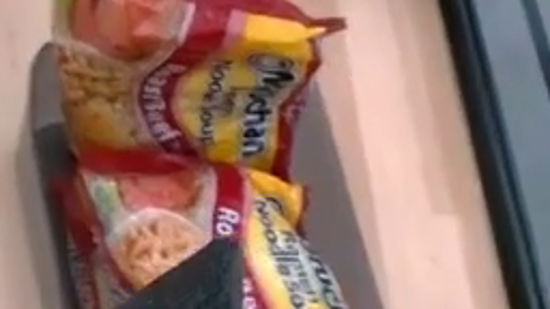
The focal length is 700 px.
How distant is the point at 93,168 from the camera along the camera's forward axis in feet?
1.04

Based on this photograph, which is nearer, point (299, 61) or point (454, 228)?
point (299, 61)

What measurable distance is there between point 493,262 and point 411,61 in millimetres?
158

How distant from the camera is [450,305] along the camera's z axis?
1.482 ft

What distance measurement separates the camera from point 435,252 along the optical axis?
18.19 inches

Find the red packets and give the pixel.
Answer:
(205, 241)

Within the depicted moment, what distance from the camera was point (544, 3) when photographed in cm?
209.0

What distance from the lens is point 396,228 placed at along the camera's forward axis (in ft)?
1.49

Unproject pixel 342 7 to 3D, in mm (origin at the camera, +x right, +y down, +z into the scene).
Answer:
(50, -106, 501)

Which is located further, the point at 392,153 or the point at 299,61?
the point at 392,153

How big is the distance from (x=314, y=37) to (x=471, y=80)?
0.27 metres

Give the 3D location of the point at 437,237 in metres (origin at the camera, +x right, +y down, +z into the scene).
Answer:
(0.111, 0.056, 0.467)

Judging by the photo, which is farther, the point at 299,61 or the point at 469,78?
the point at 469,78

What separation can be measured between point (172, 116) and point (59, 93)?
5.3cm

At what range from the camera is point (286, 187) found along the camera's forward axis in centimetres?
33.9

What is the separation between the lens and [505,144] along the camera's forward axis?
0.50m

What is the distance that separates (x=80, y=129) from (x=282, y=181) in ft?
0.31

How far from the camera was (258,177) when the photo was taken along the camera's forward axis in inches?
13.09
